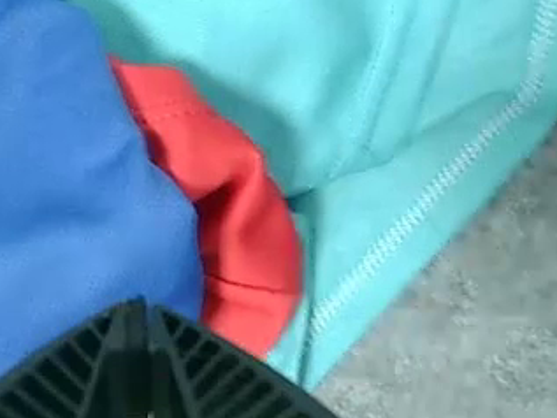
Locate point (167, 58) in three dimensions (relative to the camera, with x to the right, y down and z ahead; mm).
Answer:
(-30, -41, 217)

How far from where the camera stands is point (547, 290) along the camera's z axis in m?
0.250

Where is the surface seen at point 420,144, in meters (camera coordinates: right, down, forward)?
(0.040, -0.018, 0.233)

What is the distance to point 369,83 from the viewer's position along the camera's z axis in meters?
0.228

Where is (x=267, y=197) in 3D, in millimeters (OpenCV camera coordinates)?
(-3, -3, 205)

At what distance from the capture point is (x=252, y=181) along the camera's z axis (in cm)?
20.2

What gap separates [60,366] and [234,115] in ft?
0.390

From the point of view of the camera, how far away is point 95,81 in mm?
193

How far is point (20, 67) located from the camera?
193 mm

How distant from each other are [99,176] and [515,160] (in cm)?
12.0

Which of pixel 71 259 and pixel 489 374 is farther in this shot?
pixel 489 374

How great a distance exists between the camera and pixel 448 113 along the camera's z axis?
0.235 metres

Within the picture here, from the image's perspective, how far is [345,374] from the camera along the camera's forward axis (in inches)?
9.71

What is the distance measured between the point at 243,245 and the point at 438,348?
7.9 cm

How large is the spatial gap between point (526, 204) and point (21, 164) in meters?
0.146

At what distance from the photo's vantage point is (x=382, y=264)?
0.774 ft

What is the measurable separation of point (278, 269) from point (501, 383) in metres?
0.086

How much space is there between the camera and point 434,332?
0.248m
